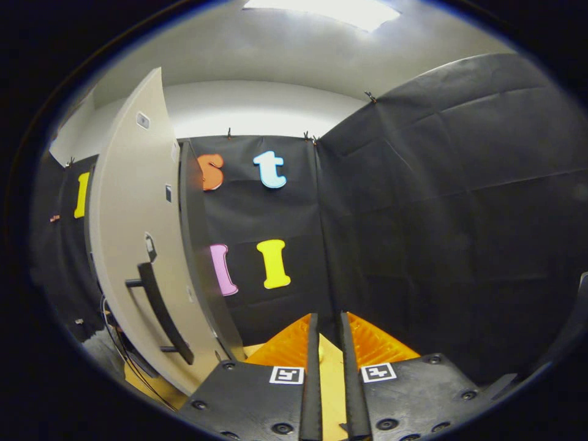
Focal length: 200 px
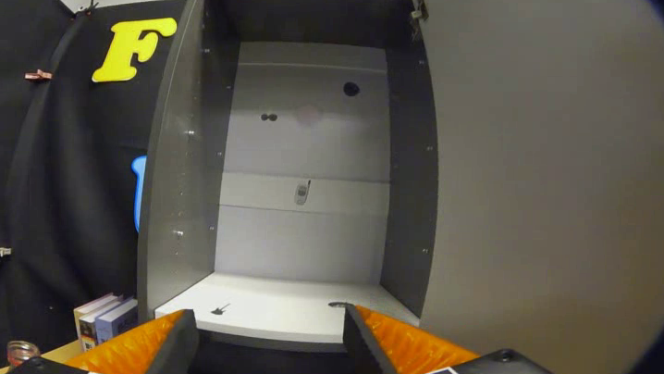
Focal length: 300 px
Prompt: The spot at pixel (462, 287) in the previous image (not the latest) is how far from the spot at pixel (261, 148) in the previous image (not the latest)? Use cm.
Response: About 131 centimetres.

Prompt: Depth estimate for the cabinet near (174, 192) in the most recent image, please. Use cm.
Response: About 35 centimetres.

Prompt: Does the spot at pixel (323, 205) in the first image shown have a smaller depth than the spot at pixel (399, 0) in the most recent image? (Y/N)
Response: N.

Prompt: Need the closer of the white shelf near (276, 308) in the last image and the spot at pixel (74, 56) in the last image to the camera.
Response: The white shelf near (276, 308) in the last image.

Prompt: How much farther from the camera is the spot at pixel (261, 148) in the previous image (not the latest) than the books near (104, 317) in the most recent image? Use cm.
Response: 81 centimetres.

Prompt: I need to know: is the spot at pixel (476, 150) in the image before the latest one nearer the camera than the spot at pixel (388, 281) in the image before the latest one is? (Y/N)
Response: Y.

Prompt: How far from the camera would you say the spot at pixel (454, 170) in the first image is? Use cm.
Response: About 48 centimetres.

